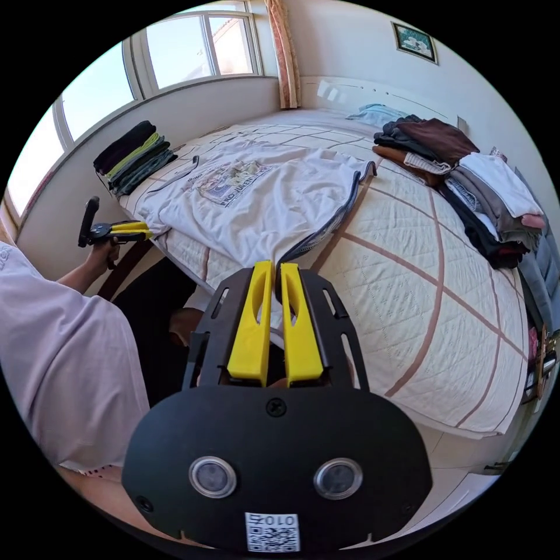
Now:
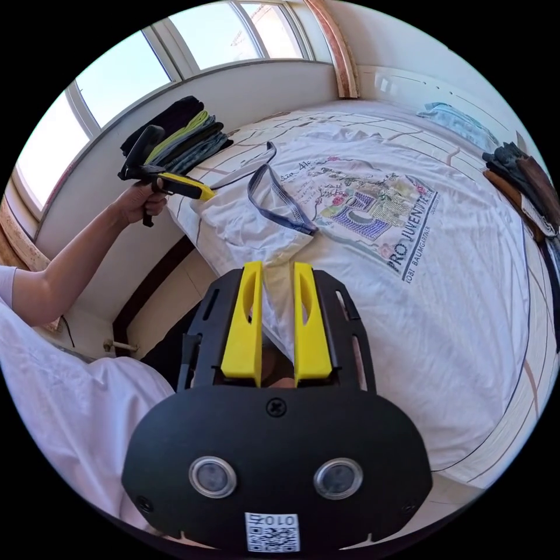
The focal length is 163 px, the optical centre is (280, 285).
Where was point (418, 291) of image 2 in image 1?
[232, 213]
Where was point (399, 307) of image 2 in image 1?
[221, 221]
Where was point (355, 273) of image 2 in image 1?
[205, 214]
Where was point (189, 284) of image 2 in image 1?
hidden
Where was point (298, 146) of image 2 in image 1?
[213, 158]
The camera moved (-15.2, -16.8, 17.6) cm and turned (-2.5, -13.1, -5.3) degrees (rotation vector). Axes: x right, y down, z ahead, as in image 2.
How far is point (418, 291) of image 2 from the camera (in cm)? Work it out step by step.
Same point in image 1: (232, 213)
Lens distortion: too large to triangulate
Depth by eye ≈ 13.1 cm
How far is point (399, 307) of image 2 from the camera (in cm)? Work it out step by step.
Same point in image 1: (221, 221)
Lens distortion: too large to triangulate
Depth by eye ≈ 13.5 cm
